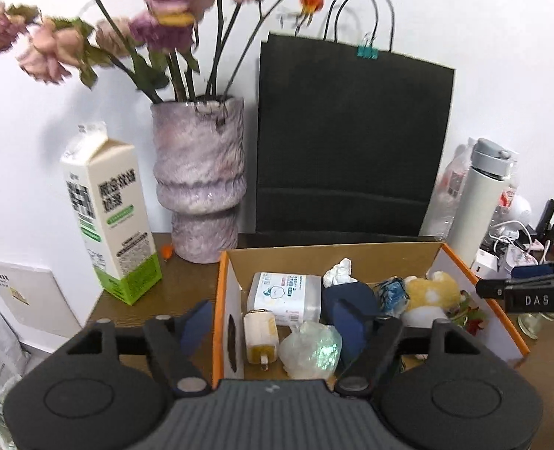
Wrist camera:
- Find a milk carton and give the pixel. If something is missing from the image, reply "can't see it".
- (110, 218)
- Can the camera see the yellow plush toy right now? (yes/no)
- Yes
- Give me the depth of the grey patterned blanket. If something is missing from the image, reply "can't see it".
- can't see it
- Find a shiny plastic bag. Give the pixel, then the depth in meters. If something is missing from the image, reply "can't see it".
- (310, 349), 0.232 meters
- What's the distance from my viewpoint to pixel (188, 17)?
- Around 0.178 meters
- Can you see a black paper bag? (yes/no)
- Yes
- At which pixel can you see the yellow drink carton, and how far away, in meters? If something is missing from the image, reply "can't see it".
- can't see it
